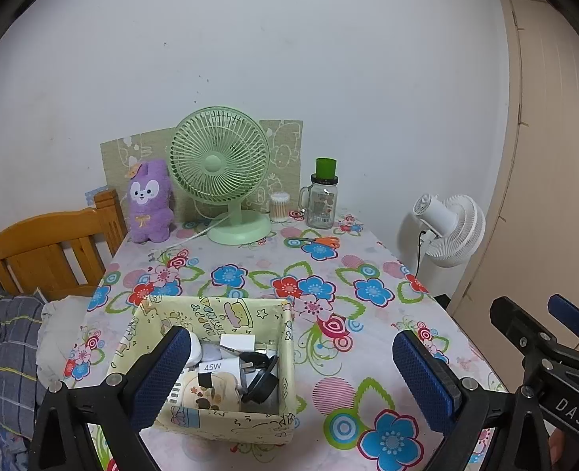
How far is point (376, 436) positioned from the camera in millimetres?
205

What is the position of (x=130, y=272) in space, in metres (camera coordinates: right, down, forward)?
(-0.366, 0.078, 0.469)

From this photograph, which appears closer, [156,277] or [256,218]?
[156,277]

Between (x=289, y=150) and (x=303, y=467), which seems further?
(x=289, y=150)

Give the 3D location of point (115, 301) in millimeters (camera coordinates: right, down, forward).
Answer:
(-354, 124, 389)

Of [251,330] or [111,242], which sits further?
[111,242]

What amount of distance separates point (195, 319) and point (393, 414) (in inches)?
11.47

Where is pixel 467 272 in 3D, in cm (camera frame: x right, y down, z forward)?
(104.8, 18.8, 113.8)

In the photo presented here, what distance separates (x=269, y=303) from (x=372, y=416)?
20.1 cm

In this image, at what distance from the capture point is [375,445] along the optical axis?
0.634 ft

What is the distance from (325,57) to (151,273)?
729 millimetres

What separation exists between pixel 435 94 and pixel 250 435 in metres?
1.047

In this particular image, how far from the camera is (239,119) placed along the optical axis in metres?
0.419

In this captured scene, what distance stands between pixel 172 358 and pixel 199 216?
67.0cm

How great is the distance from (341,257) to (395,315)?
19.8 centimetres

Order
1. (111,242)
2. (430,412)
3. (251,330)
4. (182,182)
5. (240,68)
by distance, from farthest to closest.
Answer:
(111,242) > (240,68) > (182,182) > (251,330) > (430,412)

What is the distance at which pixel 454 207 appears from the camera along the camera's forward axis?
2.477 ft

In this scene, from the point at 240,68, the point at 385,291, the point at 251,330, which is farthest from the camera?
the point at 240,68

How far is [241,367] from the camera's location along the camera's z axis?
0.865ft

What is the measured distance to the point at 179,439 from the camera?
19.1cm

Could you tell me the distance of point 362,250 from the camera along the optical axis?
57.9 centimetres

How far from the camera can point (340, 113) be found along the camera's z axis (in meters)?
0.662

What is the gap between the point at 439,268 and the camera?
1163mm
